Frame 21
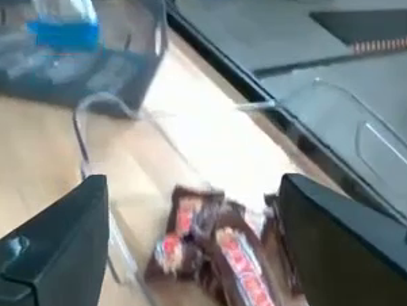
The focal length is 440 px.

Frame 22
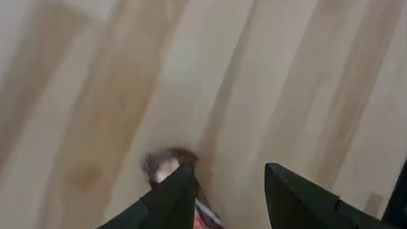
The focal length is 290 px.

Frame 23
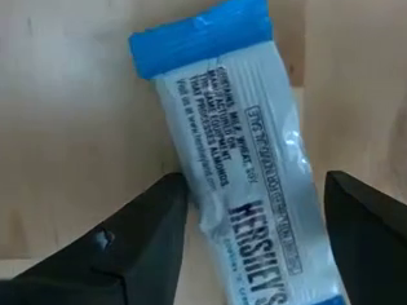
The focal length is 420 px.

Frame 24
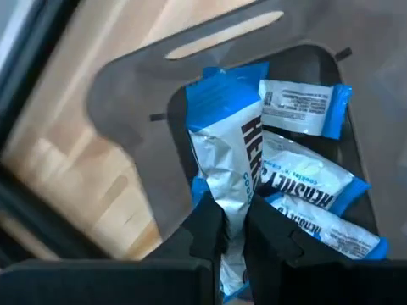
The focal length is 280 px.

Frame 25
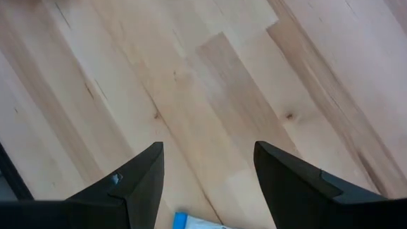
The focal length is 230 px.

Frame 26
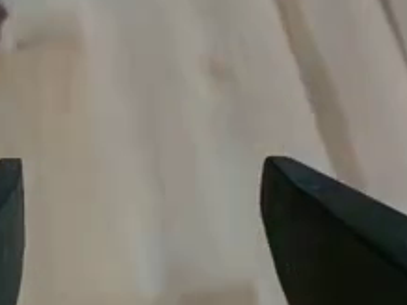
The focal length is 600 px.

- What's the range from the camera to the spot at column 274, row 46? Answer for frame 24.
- 0.18 meters
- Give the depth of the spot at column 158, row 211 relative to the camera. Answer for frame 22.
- 0.07 meters
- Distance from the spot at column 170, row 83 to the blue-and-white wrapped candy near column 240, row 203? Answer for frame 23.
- 0.03 meters
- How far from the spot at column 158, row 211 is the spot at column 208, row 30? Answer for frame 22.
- 0.16 meters
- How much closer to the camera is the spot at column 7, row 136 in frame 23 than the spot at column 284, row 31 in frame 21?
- 2.70 meters
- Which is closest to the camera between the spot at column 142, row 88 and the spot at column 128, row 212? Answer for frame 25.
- the spot at column 128, row 212
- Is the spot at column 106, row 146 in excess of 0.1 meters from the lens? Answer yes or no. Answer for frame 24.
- yes
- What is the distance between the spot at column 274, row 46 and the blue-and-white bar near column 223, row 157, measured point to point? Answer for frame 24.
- 0.13 meters
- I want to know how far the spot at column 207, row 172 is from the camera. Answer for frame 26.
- 0.26 meters
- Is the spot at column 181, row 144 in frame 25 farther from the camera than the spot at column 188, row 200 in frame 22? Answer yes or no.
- yes
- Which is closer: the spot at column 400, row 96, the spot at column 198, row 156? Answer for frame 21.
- the spot at column 198, row 156
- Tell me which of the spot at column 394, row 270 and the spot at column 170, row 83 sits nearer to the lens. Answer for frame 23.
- the spot at column 394, row 270
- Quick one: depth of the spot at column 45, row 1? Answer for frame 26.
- 0.28 meters
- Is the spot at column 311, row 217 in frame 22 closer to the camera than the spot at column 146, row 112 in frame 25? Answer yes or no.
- yes
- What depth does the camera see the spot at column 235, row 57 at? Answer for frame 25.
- 0.20 meters
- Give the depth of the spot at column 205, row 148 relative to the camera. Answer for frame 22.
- 0.21 meters
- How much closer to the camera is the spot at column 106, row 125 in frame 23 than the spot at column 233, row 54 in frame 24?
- 0.08 meters
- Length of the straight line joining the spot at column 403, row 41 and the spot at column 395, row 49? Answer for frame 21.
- 0.17 meters
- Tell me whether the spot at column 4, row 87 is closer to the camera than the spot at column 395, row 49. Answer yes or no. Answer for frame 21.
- yes
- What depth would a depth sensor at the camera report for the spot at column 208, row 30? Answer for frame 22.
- 0.21 meters
